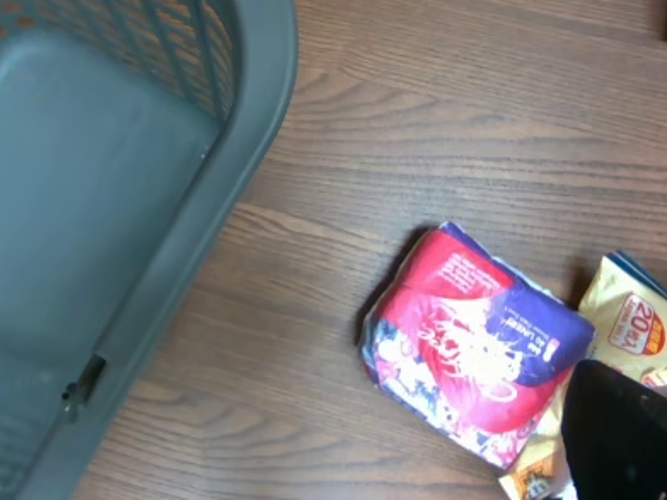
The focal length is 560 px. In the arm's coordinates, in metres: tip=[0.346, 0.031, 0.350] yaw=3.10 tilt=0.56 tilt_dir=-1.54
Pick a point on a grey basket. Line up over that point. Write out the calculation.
Grey basket: pixel (9, 48)
Going straight down, the gripper lands at: (283, 281)
Error right in the picture ≈ -0.225 m
Error up in the picture ≈ 0.188 m
Picture right, in the arm's axes = (cos(yaw), sin(yaw)) = (cos(3.10), sin(3.10)) = (-0.999, 0.042)
Picture up, in the arm's axes = (-sin(yaw), cos(yaw)) = (-0.042, -0.999)
Move = error right × picture right + error up × picture up = -0.225 × (-0.999, 0.042) + 0.188 × (-0.042, -0.999) = (0.217, -0.197) m
Goal = tip + move = (0.346, 0.031) + (0.217, -0.197) = (0.563, -0.166) m
Distance to move = √(0.217² + (-0.197)²) = 0.293 m
Lined up to begin with (within 0.02 m)? 0.293 ≥ 0.02, so no
